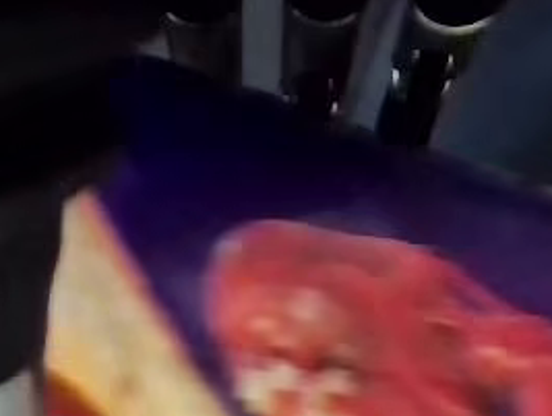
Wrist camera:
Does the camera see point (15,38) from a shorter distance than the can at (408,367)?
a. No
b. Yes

b.

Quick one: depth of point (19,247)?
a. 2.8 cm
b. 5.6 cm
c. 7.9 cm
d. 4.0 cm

b.

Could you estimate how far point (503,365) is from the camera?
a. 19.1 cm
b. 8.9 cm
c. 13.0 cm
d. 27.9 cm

b.

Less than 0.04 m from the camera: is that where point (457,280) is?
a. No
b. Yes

a.

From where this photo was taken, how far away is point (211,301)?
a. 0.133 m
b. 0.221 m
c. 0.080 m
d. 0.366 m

c.

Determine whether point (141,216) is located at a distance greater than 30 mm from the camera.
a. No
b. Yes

b.

